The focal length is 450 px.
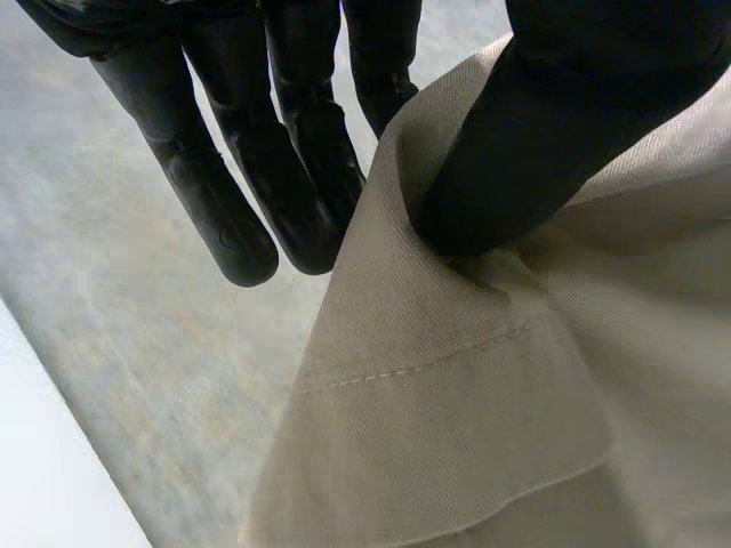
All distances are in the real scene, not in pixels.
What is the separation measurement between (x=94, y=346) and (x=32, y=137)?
36.7 centimetres

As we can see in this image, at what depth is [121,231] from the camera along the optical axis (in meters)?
0.752

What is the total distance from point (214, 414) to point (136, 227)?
342mm

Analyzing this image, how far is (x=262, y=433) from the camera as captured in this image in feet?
2.450

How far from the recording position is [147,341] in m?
0.739

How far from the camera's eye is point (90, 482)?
0.685 meters

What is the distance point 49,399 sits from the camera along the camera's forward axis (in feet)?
2.298

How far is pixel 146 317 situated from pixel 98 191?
231 mm

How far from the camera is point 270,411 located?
0.753m

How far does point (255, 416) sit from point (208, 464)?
0.344 feet

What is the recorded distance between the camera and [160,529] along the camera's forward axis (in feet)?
2.332

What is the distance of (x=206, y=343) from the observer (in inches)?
29.50

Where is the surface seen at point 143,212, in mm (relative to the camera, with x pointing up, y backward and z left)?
(111, -760, 380)

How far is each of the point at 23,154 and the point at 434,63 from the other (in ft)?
2.455

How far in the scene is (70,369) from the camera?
0.721 m

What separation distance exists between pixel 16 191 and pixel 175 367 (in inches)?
15.41

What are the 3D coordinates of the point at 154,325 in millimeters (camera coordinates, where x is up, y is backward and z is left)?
(-80, -743, 353)

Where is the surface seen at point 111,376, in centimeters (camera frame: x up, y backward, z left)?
(-16.1, -72.8, 41.7)
